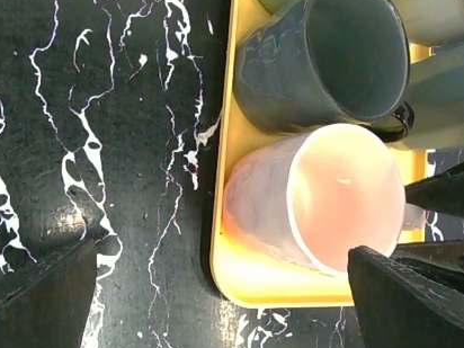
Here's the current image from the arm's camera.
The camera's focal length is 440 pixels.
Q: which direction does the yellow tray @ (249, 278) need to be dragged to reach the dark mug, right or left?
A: Right.
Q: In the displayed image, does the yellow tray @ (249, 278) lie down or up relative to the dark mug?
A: Down.
